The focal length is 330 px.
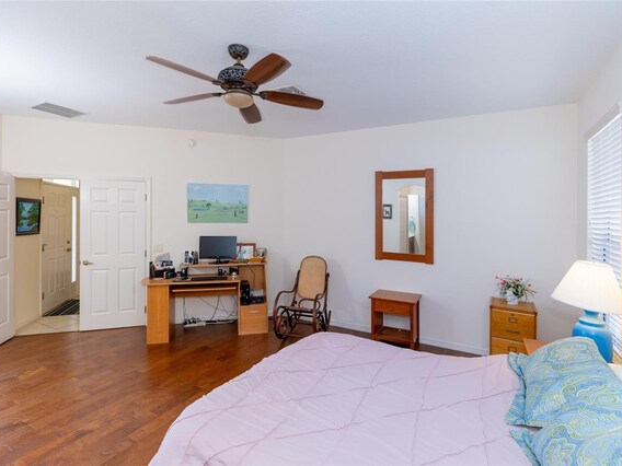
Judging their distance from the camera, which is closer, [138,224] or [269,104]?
[269,104]

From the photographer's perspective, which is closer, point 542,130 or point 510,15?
point 510,15

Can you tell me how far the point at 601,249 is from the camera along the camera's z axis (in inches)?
103

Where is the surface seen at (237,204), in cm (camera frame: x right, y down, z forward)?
(-108, -42, 484)

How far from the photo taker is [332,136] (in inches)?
180

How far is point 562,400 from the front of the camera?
135 centimetres

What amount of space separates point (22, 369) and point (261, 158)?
360 centimetres

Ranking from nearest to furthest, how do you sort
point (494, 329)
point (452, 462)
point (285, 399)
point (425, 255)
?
point (452, 462), point (285, 399), point (494, 329), point (425, 255)

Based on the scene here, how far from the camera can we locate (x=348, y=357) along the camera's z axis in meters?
2.14

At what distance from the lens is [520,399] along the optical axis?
1598 mm

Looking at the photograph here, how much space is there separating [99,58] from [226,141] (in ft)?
7.49

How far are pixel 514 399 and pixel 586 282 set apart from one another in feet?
3.36

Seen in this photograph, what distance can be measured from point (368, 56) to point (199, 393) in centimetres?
302

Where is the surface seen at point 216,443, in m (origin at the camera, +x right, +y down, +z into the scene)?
(-0.38, 0.84, 1.33)

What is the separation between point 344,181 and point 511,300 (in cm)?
243

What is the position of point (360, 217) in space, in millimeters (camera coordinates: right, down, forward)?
(669, -214, 4423)

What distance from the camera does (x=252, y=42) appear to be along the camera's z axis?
2221 mm

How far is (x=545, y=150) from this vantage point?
3341mm

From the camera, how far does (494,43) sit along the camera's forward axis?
2180 mm

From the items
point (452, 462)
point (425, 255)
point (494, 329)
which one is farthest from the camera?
point (425, 255)

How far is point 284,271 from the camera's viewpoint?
16.5ft

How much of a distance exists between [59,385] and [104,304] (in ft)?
5.33
